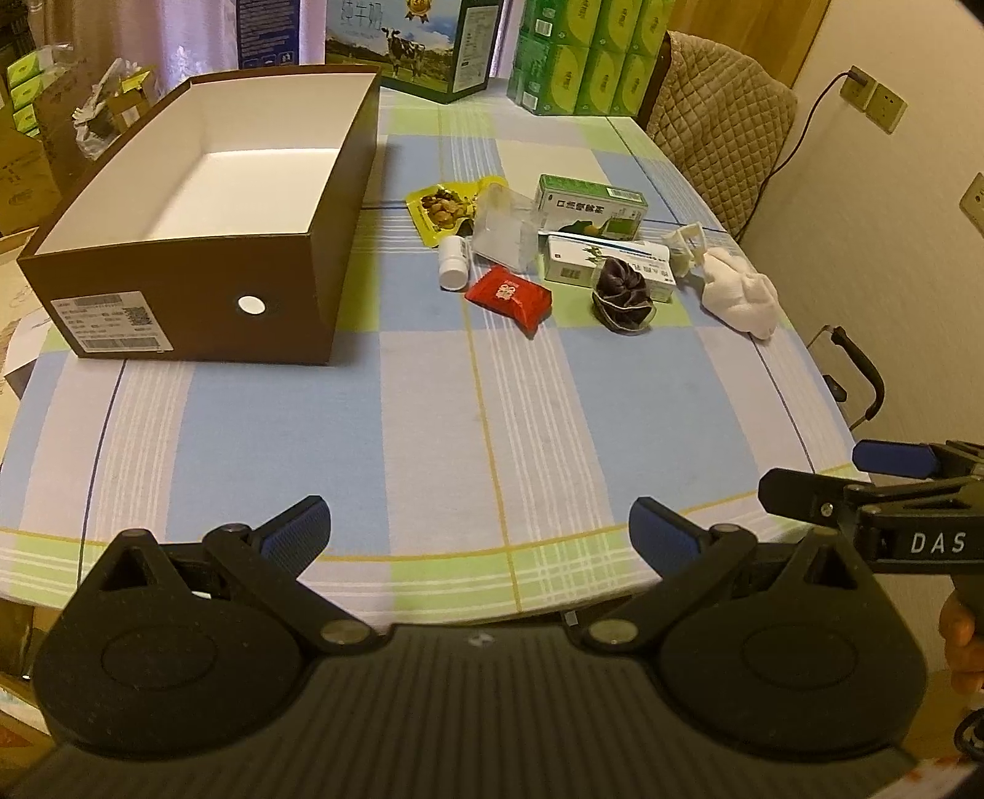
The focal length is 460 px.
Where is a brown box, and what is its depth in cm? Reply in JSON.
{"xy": [189, 225], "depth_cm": 38.4}
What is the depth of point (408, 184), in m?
0.470
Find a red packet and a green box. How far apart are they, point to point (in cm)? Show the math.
Red packet: at (500, 292), depth ≈ 36.6 cm
Green box: at (603, 67), depth ≈ 60.1 cm
Difference in the image plane ≈ 48.5 cm
Depth difference = 60.1 − 36.6 = 23.5 cm
Total distance = √(difference in the image plane² + depth difference²) = √(48.5² + 23.5²) = 53.9 cm
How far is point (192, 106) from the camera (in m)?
0.390
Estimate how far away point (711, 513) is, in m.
0.306
